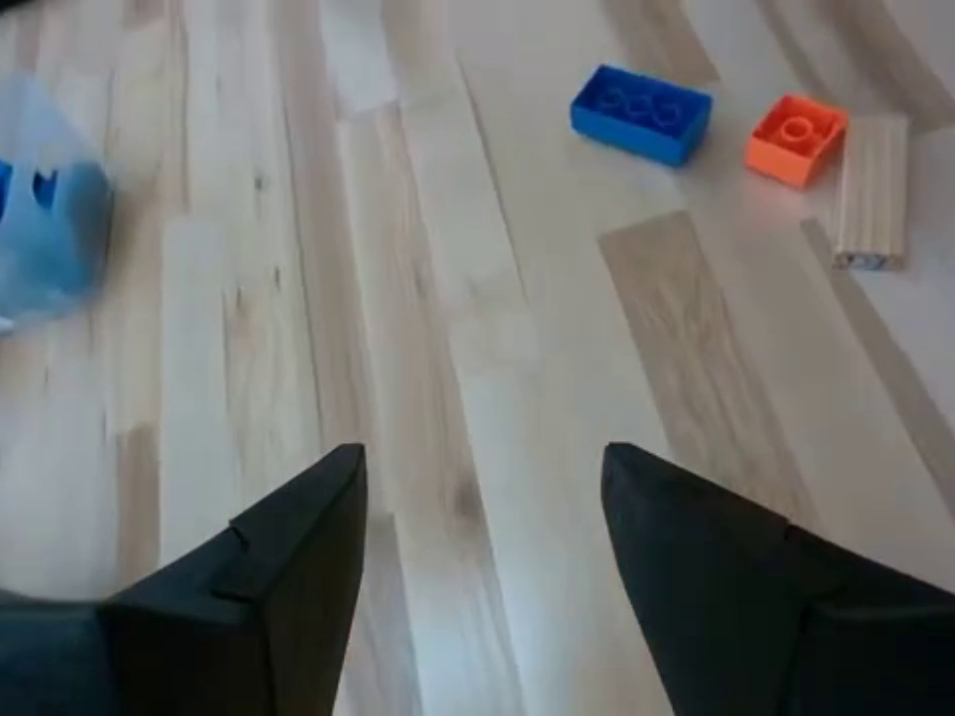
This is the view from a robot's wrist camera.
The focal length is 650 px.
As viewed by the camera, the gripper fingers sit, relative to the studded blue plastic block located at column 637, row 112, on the left.
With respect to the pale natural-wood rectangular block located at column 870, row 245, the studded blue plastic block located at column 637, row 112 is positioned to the left in the frame.
